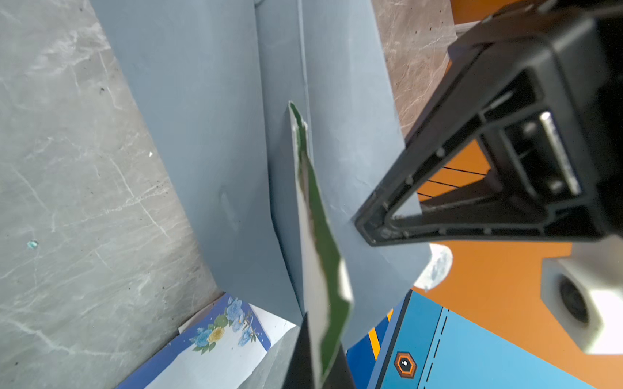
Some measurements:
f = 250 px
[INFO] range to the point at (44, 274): 17.4 cm
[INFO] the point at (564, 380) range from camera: 37.7 cm
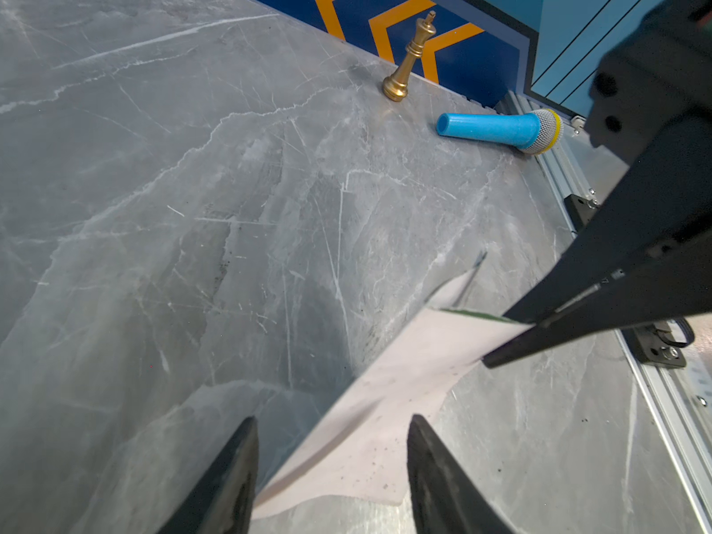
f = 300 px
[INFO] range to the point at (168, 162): 19.0 cm
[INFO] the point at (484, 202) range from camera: 32.6 cm
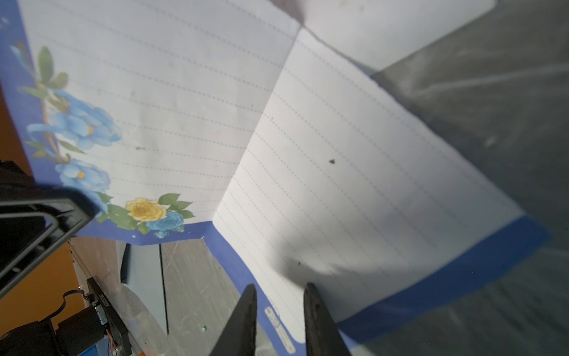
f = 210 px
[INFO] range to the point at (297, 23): 7.2 cm
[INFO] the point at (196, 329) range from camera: 18.4 cm
